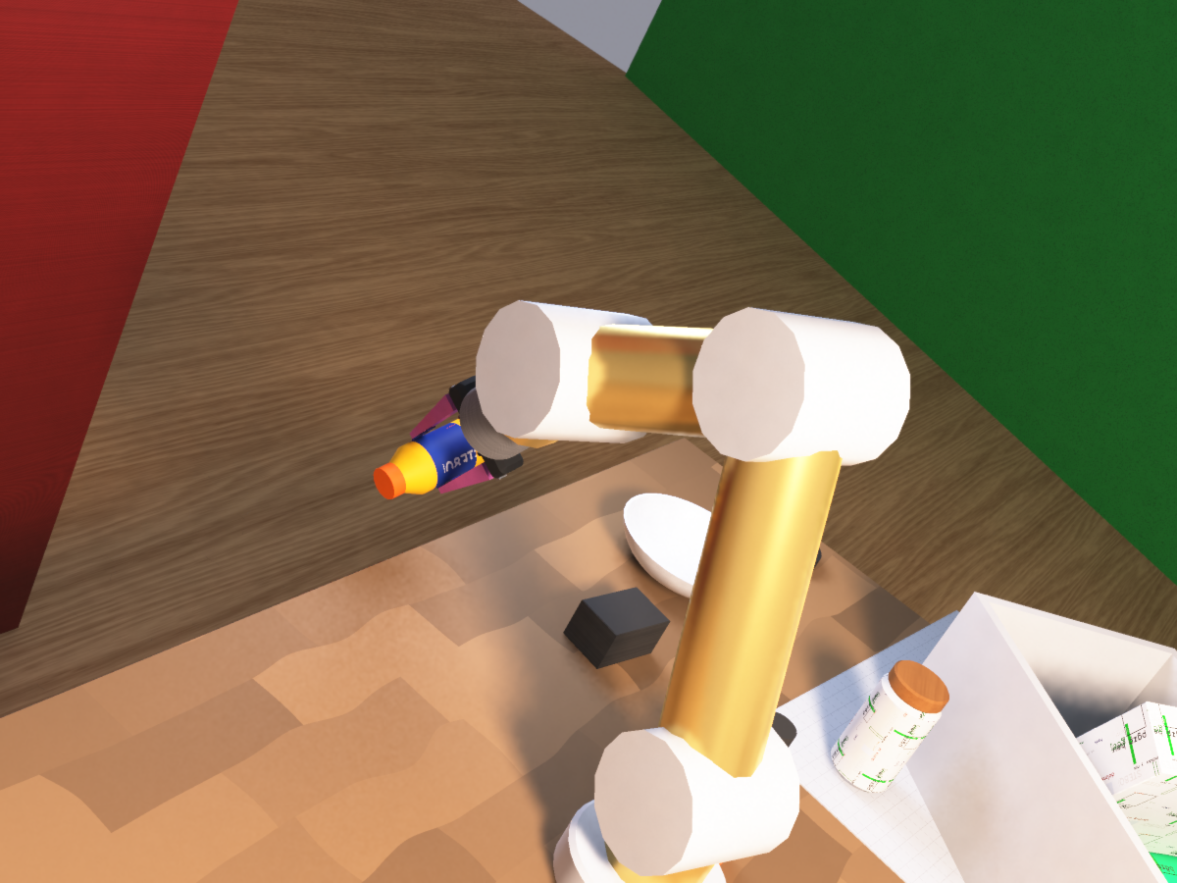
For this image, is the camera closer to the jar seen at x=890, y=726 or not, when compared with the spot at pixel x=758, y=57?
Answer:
Yes
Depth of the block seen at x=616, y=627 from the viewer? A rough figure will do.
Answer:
1.3 metres
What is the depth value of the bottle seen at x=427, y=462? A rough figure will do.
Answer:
1.3 metres
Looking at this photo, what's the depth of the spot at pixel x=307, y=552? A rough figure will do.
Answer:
2.6 metres
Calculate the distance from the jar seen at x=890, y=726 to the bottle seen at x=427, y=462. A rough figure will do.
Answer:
0.5 metres
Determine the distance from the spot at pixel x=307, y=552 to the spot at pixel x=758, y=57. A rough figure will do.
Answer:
3.8 metres
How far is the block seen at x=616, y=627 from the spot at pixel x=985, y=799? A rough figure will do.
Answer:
0.4 metres
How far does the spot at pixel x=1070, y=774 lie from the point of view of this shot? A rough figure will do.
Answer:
1.2 metres
